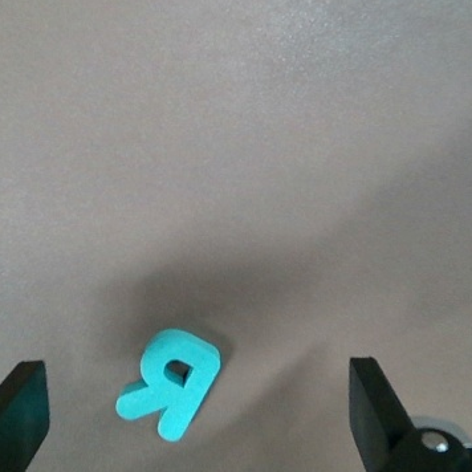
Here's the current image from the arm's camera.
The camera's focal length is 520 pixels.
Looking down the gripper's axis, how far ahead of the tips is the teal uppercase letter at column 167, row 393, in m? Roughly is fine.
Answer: 0.01 metres.
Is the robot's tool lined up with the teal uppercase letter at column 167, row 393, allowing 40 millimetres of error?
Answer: Yes.
